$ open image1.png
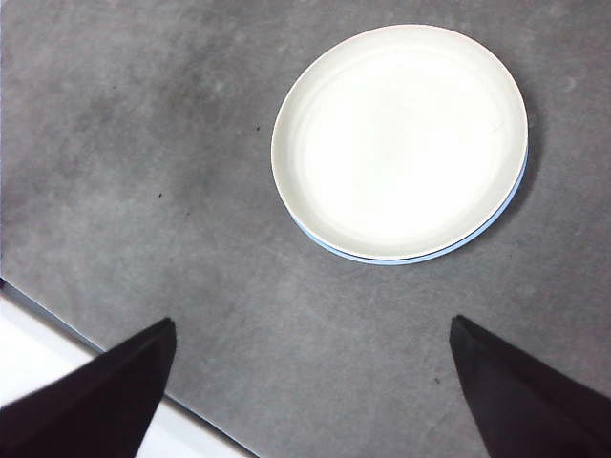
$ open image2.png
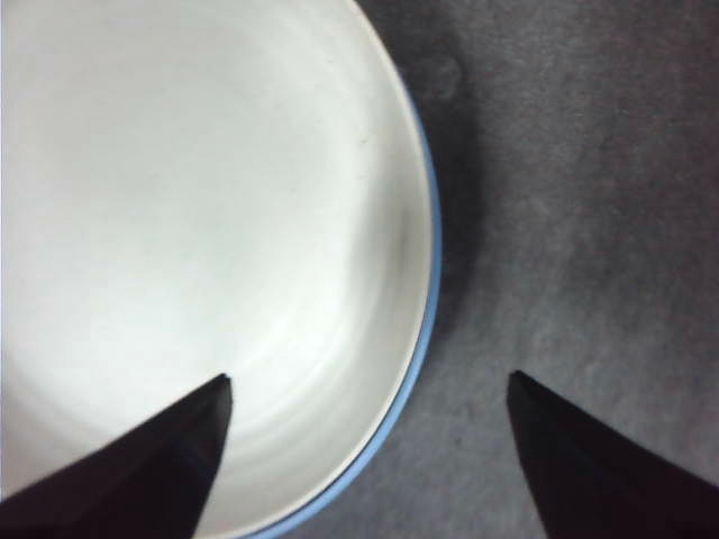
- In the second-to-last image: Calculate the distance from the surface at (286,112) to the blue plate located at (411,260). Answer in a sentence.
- Between the surface at (286,112) and the blue plate located at (411,260), the distance is 18.7 cm.
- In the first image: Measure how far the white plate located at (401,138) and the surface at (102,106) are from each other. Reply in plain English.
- Straight-line distance, the white plate located at (401,138) to the surface at (102,106): 36.4 cm.
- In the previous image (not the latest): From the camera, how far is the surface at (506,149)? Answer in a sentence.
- The range from the camera to the surface at (506,149) is 34.0 cm.
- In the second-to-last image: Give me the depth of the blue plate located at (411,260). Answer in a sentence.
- Along the camera's viewing axis, the blue plate located at (411,260) is 32.4 cm out.
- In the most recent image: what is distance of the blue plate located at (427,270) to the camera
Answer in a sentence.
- The range from the camera to the blue plate located at (427,270) is 14.4 cm.
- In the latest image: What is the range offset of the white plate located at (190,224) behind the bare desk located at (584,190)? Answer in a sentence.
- Compared with the bare desk located at (584,190), the white plate located at (190,224) is farther from the lens by 3.3 cm.
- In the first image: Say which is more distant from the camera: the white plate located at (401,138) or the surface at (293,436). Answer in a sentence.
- Between the surface at (293,436) and the white plate located at (401,138), the one that lies farther from the camera is the white plate located at (401,138).
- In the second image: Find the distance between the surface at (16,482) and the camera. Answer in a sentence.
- From the lens, the surface at (16,482) is about 18.5 cm away.
